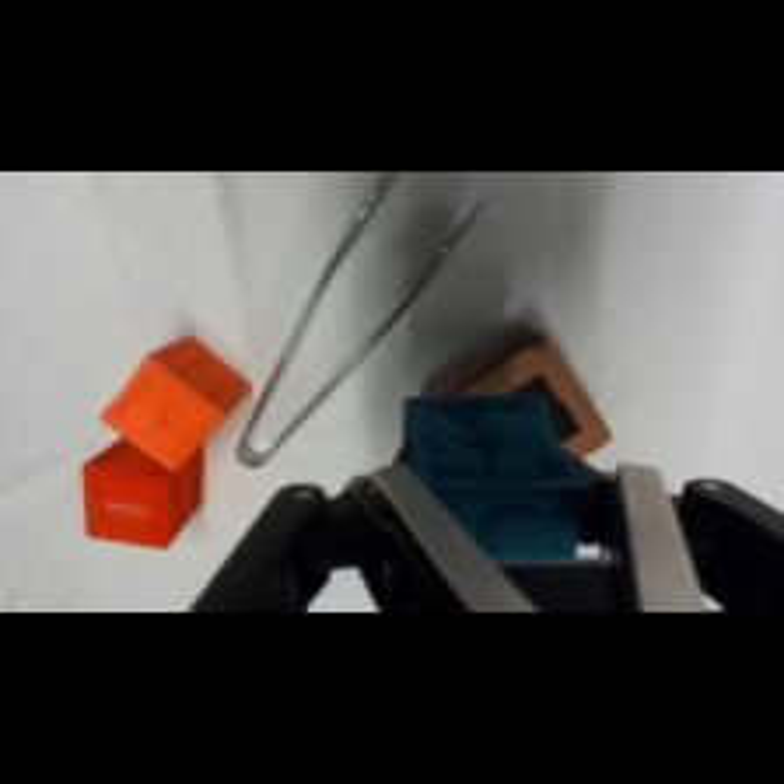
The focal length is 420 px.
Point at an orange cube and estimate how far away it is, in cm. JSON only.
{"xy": [180, 393], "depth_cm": 25.0}
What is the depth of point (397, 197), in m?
0.26
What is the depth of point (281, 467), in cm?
31.7
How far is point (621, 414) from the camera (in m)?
0.30
